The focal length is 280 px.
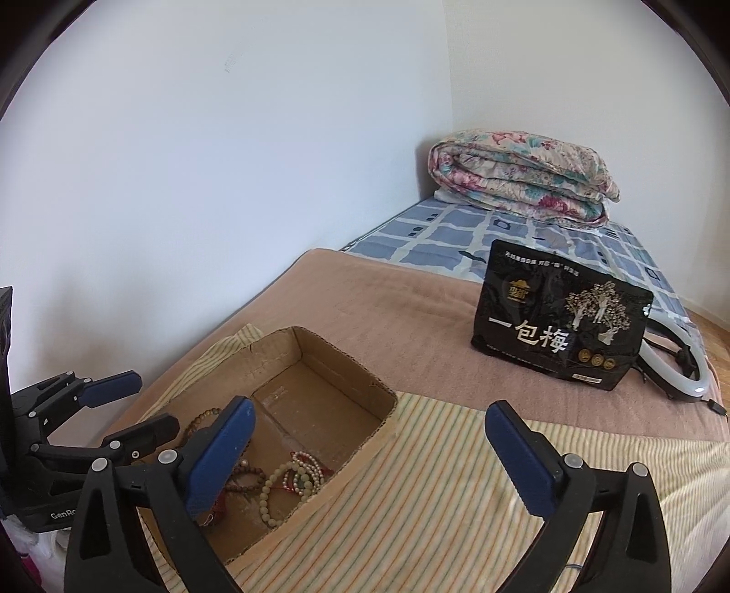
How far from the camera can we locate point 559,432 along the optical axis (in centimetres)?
24.0

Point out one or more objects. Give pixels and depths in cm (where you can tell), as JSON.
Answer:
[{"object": "box", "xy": [347, 361], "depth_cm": 27.8}, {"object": "beads", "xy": [287, 482], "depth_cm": 22.6}, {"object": "black snack bag", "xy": [561, 319], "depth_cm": 28.3}, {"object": "white ring light", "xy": [685, 379]}]

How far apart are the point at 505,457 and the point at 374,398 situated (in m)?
0.193

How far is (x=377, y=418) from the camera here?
0.933 ft

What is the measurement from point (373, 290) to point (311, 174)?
29.3 centimetres

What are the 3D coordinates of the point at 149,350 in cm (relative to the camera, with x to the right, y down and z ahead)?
(-33.8, 5.1, 33.7)

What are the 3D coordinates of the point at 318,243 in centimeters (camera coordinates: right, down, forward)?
(-11.4, -17.1, 62.8)

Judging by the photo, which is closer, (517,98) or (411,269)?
(411,269)

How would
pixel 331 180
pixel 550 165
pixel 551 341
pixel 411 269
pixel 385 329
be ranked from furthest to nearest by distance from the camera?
1. pixel 550 165
2. pixel 331 180
3. pixel 411 269
4. pixel 385 329
5. pixel 551 341

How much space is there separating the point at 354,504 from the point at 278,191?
1.680ft

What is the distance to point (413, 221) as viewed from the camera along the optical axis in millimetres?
837

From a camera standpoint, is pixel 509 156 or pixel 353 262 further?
pixel 509 156

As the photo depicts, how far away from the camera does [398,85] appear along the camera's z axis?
0.674 m

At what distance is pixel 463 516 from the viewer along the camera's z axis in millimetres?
195

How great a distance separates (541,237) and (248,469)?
88.6 centimetres

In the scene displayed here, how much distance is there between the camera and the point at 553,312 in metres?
0.286

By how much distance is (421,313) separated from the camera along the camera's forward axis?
43.4cm

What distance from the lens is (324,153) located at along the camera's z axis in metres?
0.540
